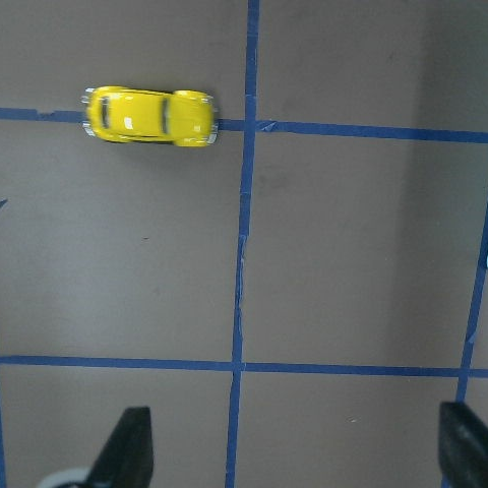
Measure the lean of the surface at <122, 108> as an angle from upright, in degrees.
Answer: 75
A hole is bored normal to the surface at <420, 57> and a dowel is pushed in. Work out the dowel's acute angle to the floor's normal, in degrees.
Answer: 0
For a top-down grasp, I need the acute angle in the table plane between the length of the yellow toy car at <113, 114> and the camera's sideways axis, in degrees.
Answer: 2
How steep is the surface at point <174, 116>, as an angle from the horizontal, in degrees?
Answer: 15
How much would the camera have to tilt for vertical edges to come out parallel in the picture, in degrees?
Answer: 77
